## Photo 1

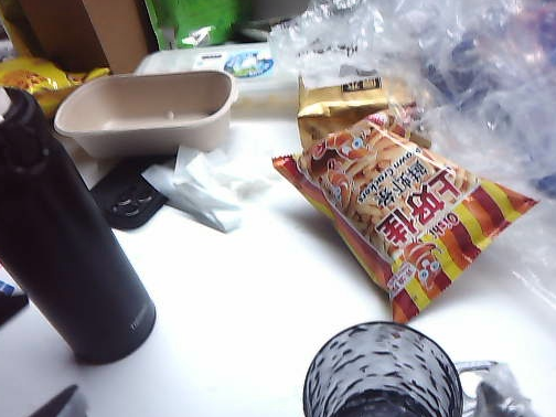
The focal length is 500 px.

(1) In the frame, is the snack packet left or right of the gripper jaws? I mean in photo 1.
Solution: Right.
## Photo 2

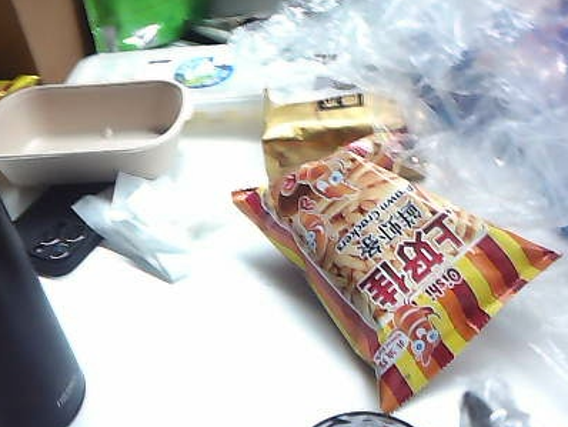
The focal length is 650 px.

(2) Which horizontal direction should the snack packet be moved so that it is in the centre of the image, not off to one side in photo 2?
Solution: Left.
